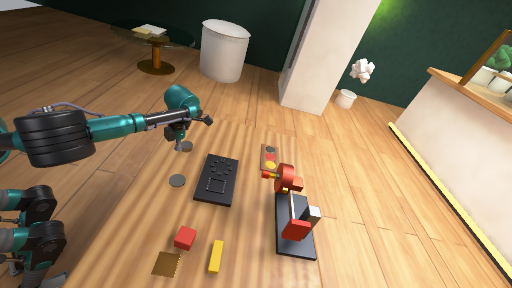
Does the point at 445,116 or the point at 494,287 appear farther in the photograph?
the point at 445,116

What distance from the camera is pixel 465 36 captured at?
12.291 feet

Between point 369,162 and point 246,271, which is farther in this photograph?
point 369,162

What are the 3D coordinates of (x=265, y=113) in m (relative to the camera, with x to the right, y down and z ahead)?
(0.128, -0.411, 2.912)

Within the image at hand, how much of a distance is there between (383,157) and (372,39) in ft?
7.58

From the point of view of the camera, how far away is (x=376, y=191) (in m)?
2.26

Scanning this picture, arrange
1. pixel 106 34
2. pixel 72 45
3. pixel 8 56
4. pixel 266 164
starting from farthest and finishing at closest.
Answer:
1. pixel 106 34
2. pixel 72 45
3. pixel 8 56
4. pixel 266 164

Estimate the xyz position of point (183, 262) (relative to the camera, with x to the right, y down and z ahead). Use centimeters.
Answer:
(-20.7, 33.9, 61.8)

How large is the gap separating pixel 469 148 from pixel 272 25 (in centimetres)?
328.0

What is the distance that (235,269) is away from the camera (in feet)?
2.10

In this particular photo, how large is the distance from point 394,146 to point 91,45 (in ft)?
15.16

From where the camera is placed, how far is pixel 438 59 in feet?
13.12

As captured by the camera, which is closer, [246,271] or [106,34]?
[246,271]

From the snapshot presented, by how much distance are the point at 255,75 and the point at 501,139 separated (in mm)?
3204

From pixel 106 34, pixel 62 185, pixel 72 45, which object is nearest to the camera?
pixel 62 185

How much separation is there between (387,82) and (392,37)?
84.7cm

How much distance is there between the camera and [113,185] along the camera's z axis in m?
1.55

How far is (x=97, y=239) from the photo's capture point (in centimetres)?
60.7

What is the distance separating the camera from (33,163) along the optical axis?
352 millimetres

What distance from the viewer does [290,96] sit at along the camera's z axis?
309.3cm

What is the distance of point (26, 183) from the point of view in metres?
1.40

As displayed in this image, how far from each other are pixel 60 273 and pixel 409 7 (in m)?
5.14

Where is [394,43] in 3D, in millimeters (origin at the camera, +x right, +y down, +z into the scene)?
(2479, -1799, 3870)
